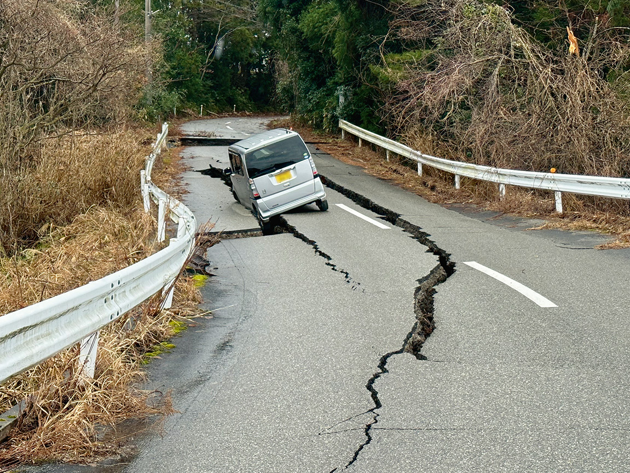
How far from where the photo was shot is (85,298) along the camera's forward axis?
178 inches

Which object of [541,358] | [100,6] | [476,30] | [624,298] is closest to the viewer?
[541,358]

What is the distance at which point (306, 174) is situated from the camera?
48.3 ft

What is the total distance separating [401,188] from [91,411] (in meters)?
14.7

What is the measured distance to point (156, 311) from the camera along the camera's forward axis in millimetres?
7038

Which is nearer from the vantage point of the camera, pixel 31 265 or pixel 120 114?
pixel 31 265

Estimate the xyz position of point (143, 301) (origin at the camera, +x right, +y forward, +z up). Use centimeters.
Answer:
(-146, 628, -56)

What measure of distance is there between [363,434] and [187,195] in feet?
46.7

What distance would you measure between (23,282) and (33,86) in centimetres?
853

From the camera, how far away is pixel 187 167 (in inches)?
927

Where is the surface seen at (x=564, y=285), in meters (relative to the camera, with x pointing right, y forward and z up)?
(2.63, 7.89, -0.52)

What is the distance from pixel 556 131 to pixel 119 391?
1209 centimetres

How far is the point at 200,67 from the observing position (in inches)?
2284

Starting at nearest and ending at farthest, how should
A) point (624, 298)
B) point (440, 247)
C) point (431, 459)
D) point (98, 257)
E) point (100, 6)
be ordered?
point (431, 459)
point (624, 298)
point (98, 257)
point (440, 247)
point (100, 6)

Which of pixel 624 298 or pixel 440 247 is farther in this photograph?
pixel 440 247

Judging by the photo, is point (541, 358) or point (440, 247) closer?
point (541, 358)

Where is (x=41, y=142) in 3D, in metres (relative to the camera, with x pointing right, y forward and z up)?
(-5.70, 15.27, 1.95)

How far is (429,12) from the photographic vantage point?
66.8 feet

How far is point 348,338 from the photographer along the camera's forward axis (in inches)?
247

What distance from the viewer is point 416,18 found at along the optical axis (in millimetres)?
22347

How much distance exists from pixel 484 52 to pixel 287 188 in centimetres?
556

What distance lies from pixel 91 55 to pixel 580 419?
14.2 metres

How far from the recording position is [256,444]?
4.16m
